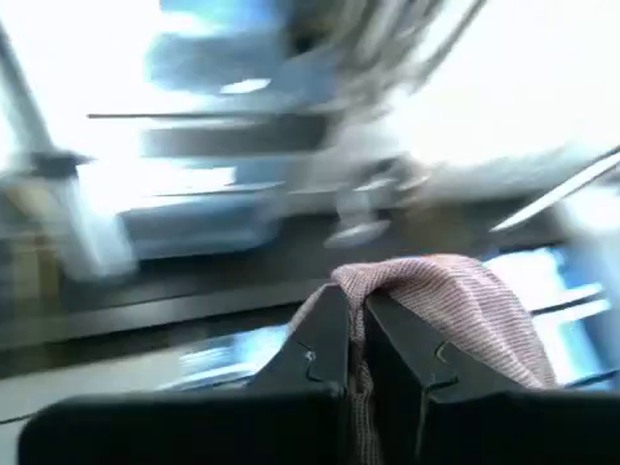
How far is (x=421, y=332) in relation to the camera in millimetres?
77

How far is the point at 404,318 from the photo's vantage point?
3.31 inches

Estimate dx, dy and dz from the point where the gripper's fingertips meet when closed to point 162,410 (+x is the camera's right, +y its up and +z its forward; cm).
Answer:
(-2.7, 0.4, -7.3)

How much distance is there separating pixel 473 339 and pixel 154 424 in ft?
0.238

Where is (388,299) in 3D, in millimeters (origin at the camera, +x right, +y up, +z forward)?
(18, -15, 95)

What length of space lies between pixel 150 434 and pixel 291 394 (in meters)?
0.012

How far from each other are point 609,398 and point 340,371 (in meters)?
0.036

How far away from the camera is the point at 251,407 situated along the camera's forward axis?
0.035 metres

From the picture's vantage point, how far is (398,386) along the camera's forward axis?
0.071 meters

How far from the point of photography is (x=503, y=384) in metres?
0.060

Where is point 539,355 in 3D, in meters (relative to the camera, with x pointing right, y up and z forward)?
(0.058, -0.031, 0.103)

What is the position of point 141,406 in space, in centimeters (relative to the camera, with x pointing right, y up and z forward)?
(-1.4, -1.5, 3.5)

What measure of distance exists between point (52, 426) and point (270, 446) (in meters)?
0.019

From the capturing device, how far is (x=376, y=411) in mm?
86

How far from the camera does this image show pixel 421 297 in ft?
0.316

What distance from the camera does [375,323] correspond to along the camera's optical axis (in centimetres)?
8.5

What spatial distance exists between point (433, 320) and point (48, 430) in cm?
7.6

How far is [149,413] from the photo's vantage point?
0.116 feet
